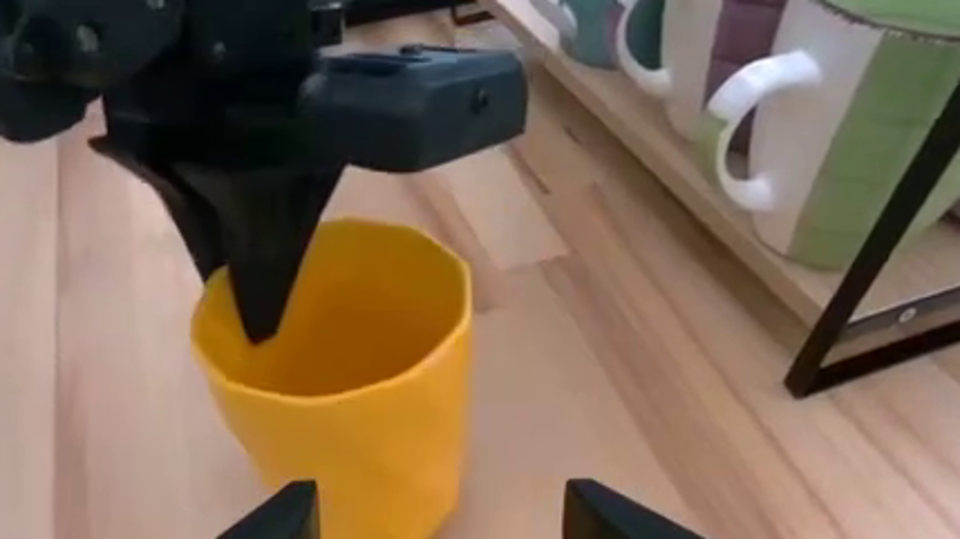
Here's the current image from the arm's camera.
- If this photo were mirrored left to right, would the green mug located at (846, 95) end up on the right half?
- no
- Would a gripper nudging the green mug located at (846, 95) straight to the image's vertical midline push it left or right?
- left
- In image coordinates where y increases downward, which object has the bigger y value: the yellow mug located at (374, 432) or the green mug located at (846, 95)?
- the yellow mug
